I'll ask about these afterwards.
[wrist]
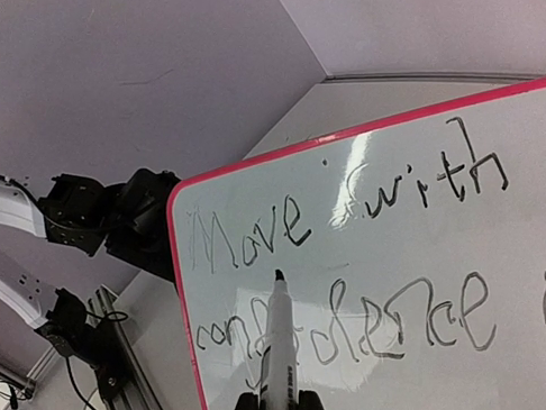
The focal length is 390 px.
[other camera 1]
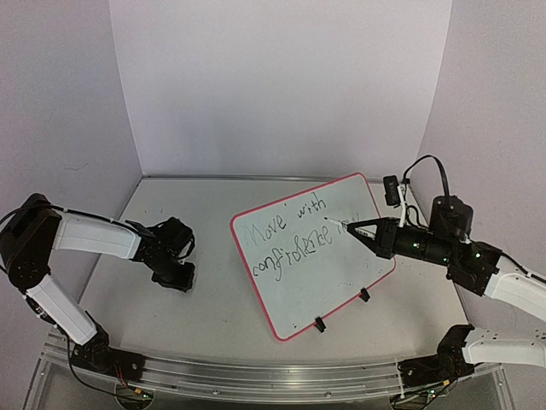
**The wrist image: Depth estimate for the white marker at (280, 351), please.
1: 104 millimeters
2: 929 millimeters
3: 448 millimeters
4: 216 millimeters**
1

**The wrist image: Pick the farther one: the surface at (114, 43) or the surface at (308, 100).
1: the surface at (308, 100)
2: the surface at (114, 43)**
1

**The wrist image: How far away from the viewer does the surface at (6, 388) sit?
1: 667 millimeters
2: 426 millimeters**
1

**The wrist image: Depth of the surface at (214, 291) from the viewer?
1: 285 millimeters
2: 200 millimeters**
1

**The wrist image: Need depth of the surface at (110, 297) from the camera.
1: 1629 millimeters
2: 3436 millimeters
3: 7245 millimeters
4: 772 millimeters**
4

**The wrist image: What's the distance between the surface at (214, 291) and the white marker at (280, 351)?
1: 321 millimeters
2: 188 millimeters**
2

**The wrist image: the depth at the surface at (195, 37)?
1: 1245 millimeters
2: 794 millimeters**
2

